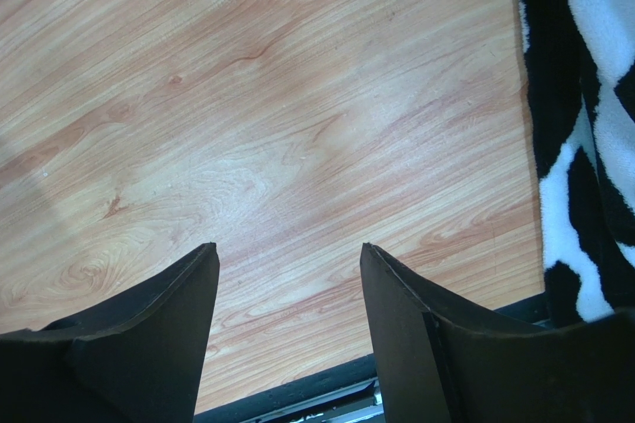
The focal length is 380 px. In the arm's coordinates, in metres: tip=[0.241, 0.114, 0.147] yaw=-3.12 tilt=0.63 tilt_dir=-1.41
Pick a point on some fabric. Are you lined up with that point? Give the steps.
Fabric: pixel (596, 42)
Going straight down, the gripper lands at: (310, 185)
Gap right in the image ≈ 0.149 m
Gap up in the image ≈ 0.086 m
Image right, in the arm's axes = (cos(yaw), sin(yaw)) = (cos(-3.12), sin(-3.12)) = (-1.000, -0.022)
Image up, in the arm's axes = (-sin(yaw), cos(yaw)) = (0.022, -1.000)
Move = gap right × image right + gap up × image up = 0.149 × (-1.000, -0.022) + 0.086 × (0.022, -1.000) = (-0.147, -0.089) m
New position = tip + move = (0.241, 0.114) + (-0.147, -0.089) = (0.094, 0.025) m
Distance to move = √((-0.147)² + (-0.089)²) = 0.172 m
Lined up (within 0.02 m)? 0.172 ≥ 0.02, so no
